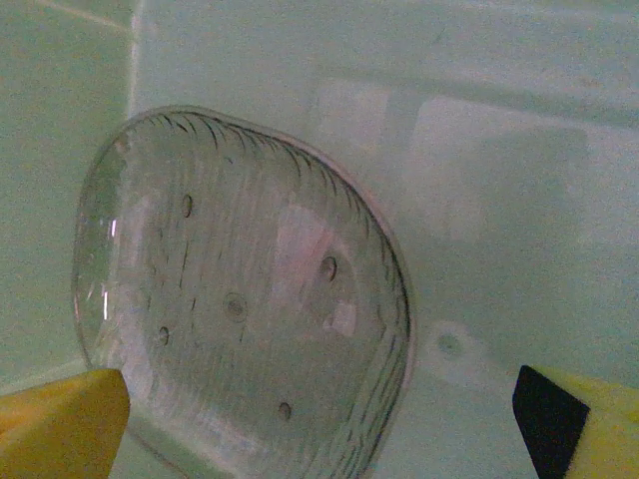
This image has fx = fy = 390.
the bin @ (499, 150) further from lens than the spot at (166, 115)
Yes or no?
no
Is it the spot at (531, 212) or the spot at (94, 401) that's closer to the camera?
the spot at (94, 401)
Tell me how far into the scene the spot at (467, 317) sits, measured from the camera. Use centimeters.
12 centimeters
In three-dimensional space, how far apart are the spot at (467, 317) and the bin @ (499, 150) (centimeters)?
5 centimeters
